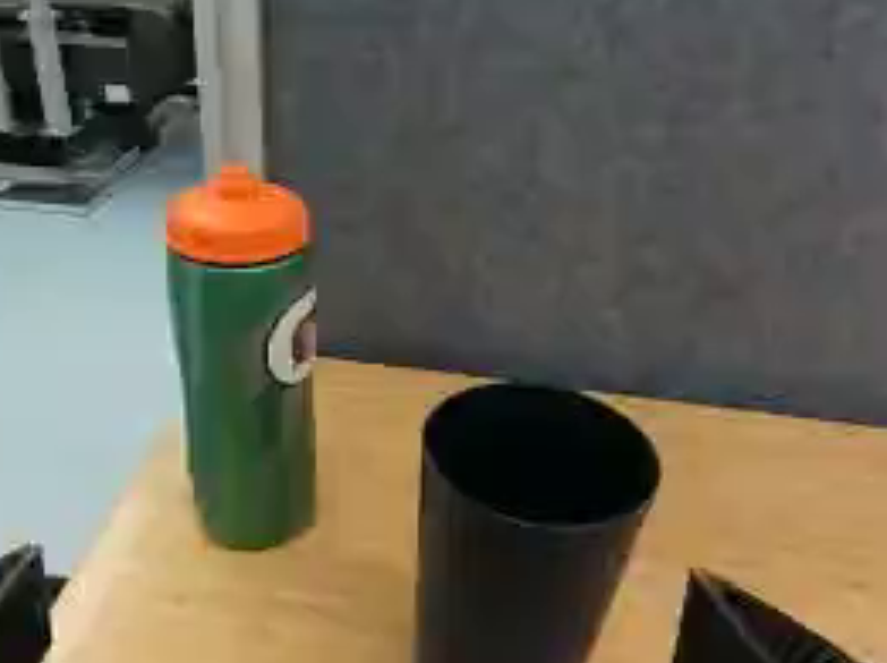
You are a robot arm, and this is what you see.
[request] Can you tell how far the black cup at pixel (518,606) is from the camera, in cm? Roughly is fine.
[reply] That's 30 cm.
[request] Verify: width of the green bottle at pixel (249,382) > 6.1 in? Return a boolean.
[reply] false
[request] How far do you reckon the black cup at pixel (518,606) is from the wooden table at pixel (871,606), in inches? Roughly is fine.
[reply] Roughly 12 in.
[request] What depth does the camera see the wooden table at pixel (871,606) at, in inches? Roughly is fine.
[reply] I'd say 18 in.
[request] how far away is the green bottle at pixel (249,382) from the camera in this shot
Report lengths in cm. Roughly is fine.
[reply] 41 cm.
